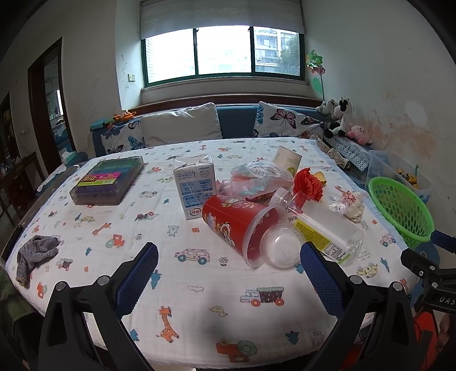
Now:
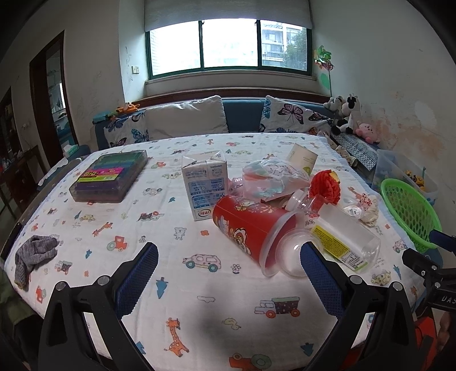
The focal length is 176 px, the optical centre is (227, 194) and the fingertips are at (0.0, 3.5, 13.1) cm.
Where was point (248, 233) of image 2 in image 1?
[232, 226]
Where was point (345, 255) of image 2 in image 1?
[327, 248]
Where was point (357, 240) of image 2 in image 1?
[341, 234]
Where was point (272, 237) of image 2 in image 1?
[251, 229]
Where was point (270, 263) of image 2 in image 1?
[255, 255]
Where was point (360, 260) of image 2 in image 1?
[342, 252]
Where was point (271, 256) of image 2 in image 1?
[256, 249]
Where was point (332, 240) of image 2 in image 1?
[313, 233]
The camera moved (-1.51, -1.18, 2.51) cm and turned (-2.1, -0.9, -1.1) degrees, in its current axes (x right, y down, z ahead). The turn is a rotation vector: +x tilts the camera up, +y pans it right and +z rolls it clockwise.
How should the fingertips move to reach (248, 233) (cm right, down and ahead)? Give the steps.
Match in image 1: (232, 226)
Lens distortion: small
Corrected for the turn = (232, 226) rotated by (2.1, 0.9, 1.1) degrees = (234, 220)
Disparity in x = 234 − 248 = -14 px
Pixels from centre = 234 − 227 = 7 px
Depth = (focal length × move right − pixels from centre × move ahead) ÷ disparity = (176 × (-1.51) − 7 × 2.51) ÷ (-14) = (-265.76 − 17.57) ÷ (-14) = -283.33 ÷ (-14) = 20.2 cm
Right of the camera = (x − centre x) × depth ÷ focal length = (248 − 227) × 20.2 ÷ 176 = 2.4 cm
Down from the camera = (y − centre y) × depth ÷ focal length = (233 − 194) × 20.2 ÷ 176 = 4.5 cm
From the fingertips = (right, down, depth) − fingertips = (2.4, 4.5, 20.2) − (0.0, 3.5, 13.1) = (2.4, 1.0, 7.1) cm
Between the fingers? no
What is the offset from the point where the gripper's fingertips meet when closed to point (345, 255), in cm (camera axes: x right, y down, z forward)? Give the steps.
Match in image 1: (327, 248)
Lens distortion: too large to triangulate
Depth ≈ 19.1 cm
Right of the camera ≈ 16.2 cm
Down from the camera ≈ 8.4 cm
From the fingertips = (right, down, depth) − fingertips = (16.2, 8.4, 19.1) − (0.0, 3.5, 13.1) = (16.2, 4.9, 6.0) cm
Between the fingers? no
